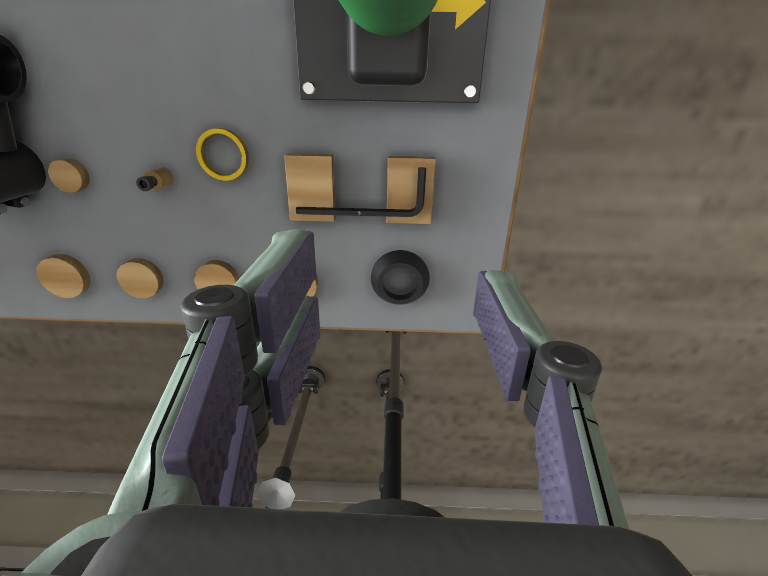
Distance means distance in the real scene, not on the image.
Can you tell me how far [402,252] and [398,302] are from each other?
0.042 metres

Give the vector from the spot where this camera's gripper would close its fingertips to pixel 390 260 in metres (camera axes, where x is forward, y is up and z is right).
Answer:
(0.183, 0.030, 0.001)

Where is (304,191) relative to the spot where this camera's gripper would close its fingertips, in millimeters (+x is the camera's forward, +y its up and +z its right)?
(160, 80, -63)

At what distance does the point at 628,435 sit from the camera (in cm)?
145.5

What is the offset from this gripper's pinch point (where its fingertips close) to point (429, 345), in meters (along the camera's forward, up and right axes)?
(1.169, -0.181, 0.146)

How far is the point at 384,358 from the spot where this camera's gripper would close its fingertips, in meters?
1.220

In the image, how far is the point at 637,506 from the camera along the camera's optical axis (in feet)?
5.058

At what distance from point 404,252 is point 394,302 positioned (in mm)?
43

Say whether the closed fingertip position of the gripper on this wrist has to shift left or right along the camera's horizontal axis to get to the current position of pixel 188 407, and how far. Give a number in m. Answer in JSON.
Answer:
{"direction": "left", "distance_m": 0.035}

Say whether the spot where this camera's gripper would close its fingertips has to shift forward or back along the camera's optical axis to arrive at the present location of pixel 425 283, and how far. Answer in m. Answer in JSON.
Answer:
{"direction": "forward", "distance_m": 0.191}

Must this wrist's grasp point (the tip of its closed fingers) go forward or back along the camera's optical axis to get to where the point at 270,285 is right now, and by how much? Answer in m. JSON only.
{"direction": "back", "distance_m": 0.032}

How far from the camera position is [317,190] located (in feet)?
0.956

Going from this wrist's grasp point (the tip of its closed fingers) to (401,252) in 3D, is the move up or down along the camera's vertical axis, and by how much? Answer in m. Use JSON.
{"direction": "up", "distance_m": 0.037}

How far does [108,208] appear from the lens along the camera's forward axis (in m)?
0.313

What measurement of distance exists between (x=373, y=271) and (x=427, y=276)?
0.045 meters

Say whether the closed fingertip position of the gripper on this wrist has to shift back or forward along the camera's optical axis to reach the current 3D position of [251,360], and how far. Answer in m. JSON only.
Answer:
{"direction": "back", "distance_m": 0.035}

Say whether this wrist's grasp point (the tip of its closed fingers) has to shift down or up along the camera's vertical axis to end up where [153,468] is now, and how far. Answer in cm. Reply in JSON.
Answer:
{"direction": "down", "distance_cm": 1.7}

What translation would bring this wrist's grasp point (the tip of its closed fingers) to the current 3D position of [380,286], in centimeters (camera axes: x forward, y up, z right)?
(19.0, 0.9, -0.7)

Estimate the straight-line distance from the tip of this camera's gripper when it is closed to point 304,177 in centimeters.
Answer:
18.9

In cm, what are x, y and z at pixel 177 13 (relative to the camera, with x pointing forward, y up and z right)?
(25.3, 17.6, -13.2)
